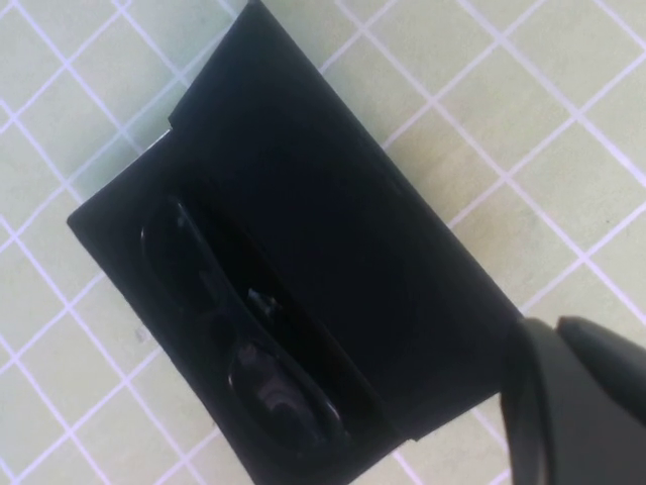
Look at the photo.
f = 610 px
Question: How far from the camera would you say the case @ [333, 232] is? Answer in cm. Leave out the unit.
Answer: 23.0

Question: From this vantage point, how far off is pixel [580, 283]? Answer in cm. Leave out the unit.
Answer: 26.8

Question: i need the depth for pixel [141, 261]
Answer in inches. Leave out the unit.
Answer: 10.4

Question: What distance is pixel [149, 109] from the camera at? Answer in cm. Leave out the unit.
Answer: 30.1

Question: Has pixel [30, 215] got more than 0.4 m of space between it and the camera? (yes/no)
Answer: no

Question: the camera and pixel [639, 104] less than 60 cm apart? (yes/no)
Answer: yes

